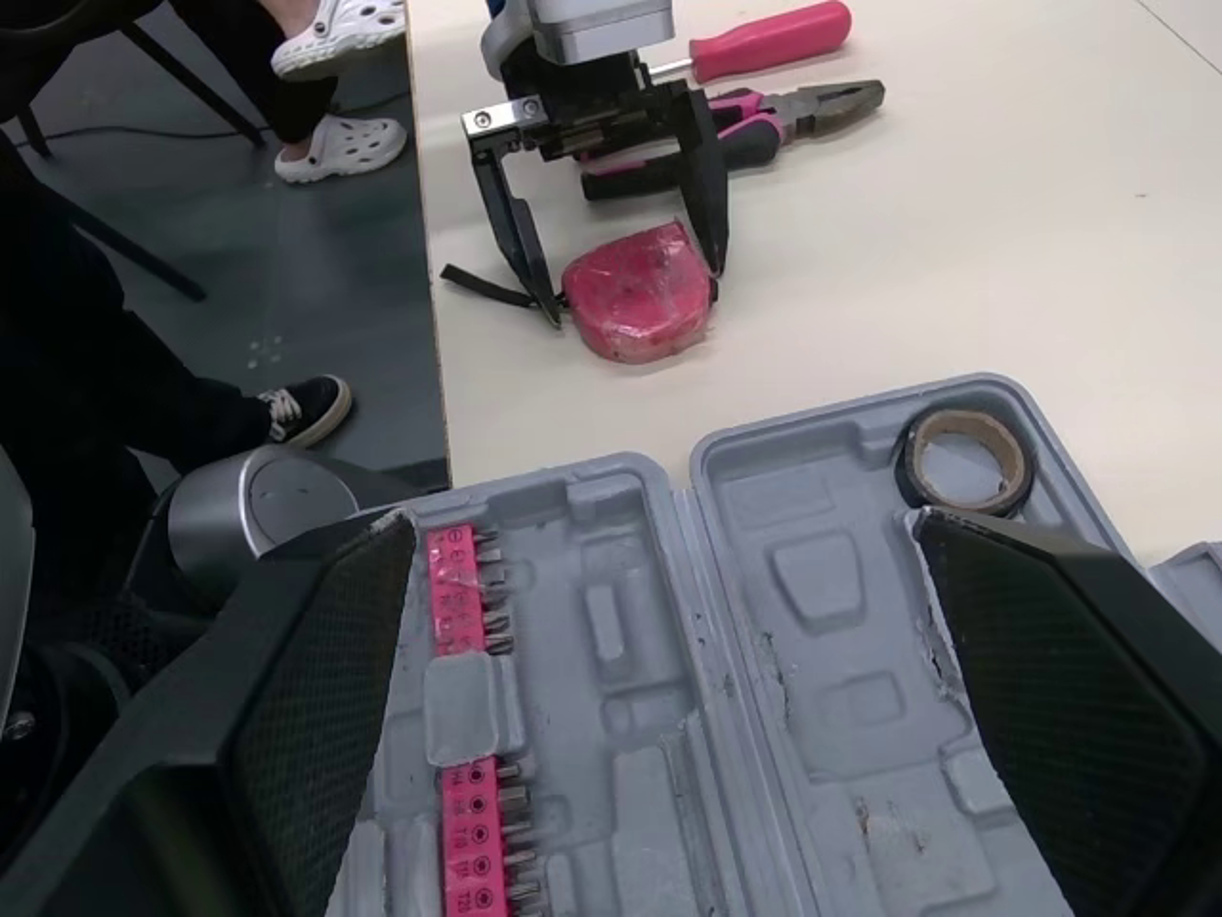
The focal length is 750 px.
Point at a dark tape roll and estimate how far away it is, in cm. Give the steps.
Pixel: (940, 421)
Edges: (899, 453), (1034, 469)
Span in the image = sqrt((1034 - 899)**2 + (469 - 453)**2) = 136 px
True span ~ 4.4 cm
Depth = focal length * true span / span in the image = 750 * 4.4 / 136 = 24.3 cm
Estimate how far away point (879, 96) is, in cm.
35.9
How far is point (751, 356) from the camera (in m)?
0.303
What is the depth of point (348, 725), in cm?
7.7
